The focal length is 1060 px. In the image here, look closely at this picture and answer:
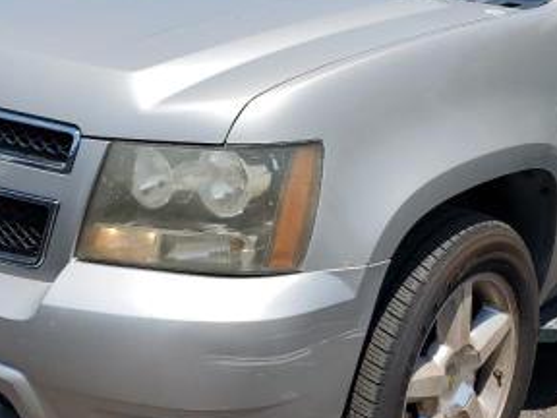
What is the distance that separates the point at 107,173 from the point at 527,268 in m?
1.23

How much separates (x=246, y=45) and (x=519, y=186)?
3.16 feet

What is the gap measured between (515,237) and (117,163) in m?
1.12

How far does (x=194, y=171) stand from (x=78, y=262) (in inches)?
12.0

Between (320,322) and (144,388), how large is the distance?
14.8 inches

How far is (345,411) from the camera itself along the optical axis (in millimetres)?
2382

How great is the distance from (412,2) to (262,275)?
1030mm

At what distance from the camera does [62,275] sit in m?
2.18

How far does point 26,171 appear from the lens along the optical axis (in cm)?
222

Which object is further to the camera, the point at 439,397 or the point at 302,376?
the point at 439,397

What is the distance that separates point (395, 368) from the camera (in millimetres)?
2391

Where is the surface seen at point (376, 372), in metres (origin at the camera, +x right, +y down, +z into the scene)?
(0.22, 0.36, 2.37)

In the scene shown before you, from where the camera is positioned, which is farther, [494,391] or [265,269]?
[494,391]

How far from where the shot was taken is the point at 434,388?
103 inches

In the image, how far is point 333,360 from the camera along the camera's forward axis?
7.31 feet

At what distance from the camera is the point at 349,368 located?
2.28 metres

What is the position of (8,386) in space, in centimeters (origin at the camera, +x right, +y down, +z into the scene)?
(-56, 37, 223)

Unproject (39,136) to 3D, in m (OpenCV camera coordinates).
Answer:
(-0.50, -0.15, 2.23)

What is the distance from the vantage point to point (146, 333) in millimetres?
2075

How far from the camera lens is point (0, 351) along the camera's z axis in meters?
2.21
